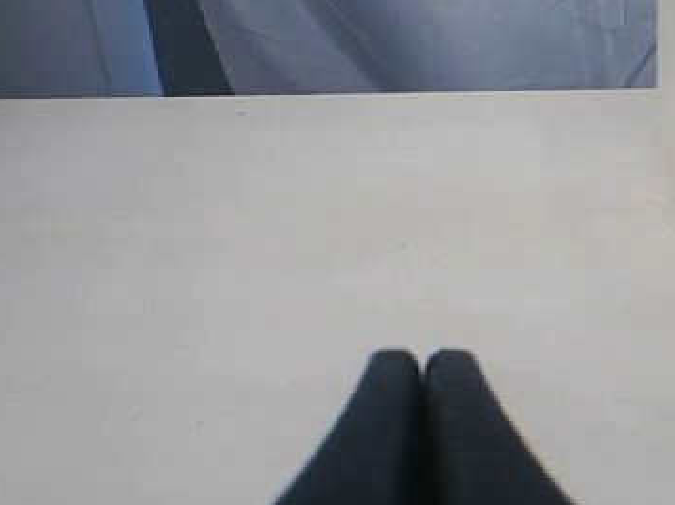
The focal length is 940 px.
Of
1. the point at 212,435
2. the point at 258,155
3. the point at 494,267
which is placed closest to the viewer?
the point at 212,435

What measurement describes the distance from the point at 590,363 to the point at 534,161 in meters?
0.196

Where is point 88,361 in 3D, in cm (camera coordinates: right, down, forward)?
(-11.5, 5.0, 45.7)

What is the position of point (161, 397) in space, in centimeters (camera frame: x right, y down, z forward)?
(-7.7, 6.3, 42.9)

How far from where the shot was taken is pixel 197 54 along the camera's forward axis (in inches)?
43.18

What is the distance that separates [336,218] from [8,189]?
0.714 ft

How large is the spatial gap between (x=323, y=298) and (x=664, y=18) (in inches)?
9.70

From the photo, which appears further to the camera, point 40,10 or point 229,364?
point 40,10

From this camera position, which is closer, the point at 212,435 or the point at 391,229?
the point at 212,435

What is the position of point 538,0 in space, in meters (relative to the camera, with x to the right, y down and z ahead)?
(0.173, -0.217, 0.785)

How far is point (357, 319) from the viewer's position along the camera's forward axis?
0.460 meters

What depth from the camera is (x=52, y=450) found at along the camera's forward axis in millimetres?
409

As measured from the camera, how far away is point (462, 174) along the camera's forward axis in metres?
0.572

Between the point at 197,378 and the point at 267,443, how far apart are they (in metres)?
0.056

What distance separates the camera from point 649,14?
764 mm

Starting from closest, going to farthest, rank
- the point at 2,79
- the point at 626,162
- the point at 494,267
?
1. the point at 494,267
2. the point at 626,162
3. the point at 2,79

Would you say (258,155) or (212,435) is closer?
(212,435)

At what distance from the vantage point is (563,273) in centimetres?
47.5

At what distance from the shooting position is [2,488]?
0.394 meters

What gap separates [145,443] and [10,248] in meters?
0.196

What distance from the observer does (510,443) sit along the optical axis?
9.3 centimetres

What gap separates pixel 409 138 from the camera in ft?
2.040

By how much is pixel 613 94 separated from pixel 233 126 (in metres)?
0.270
